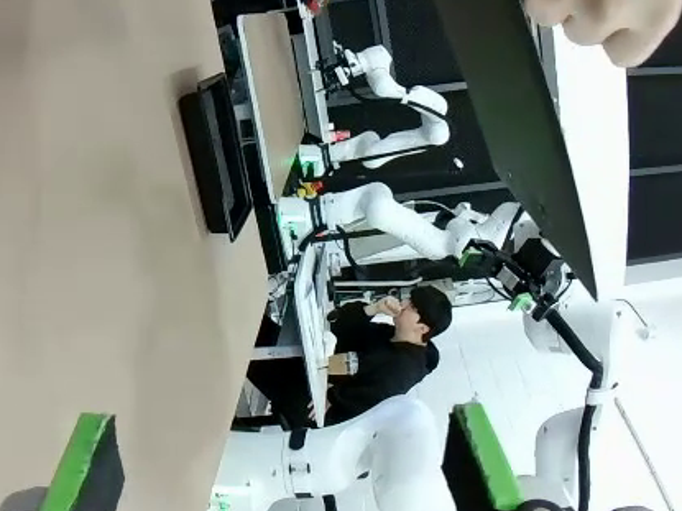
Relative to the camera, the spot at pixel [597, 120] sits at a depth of 423.7 centimeters.
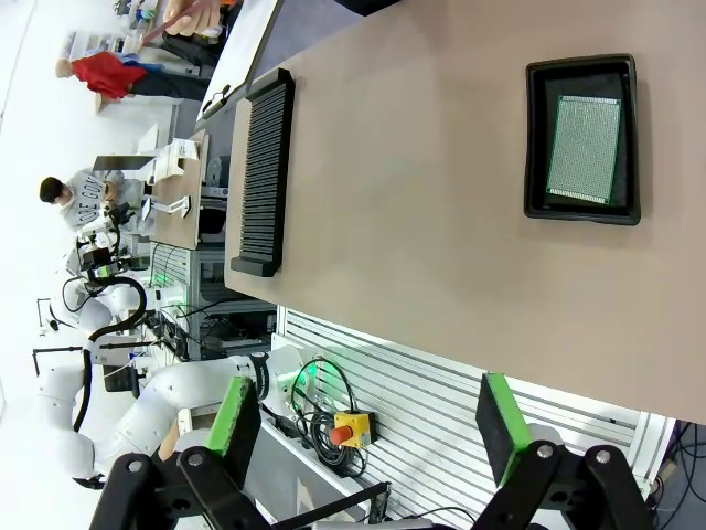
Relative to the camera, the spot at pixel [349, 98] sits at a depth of 70.5 centimeters.
